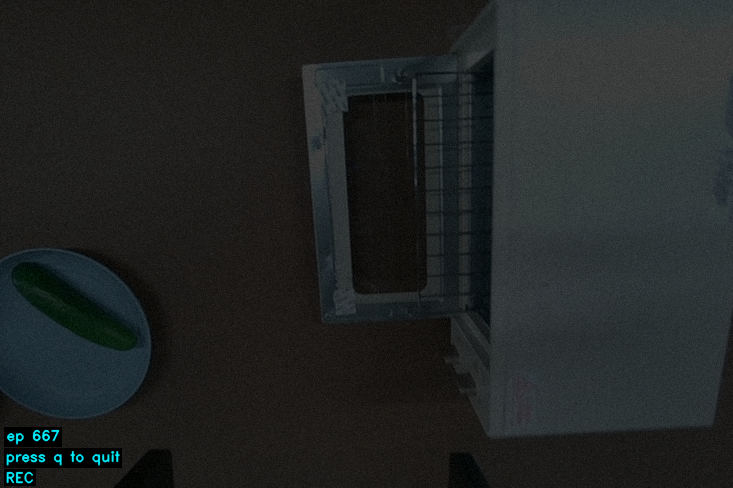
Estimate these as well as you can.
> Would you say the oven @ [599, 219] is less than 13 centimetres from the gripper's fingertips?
no
